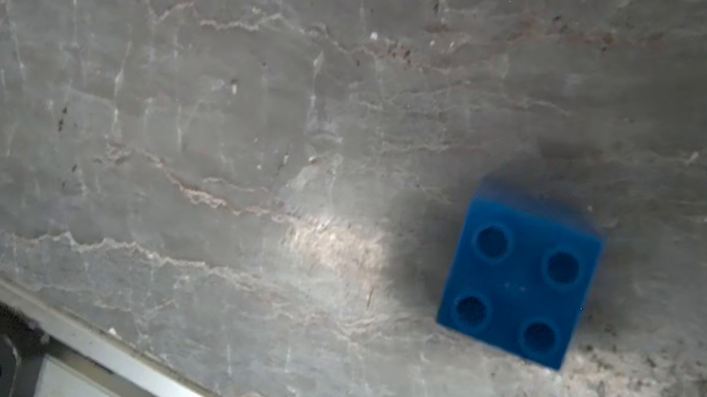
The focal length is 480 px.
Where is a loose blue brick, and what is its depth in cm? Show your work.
Location: (517, 272)
Opposite edges: (455, 252), (586, 297)
Span in the image = √((586 − 455)² + (297 − 252)²) = 139 px
Actual span ≈ 3.1 cm
Depth = focal length × actual span / span in the image = 480 × 3.1 / 139 = 10.7 cm
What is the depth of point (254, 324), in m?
0.171
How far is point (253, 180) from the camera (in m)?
0.165
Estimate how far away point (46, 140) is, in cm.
18.1
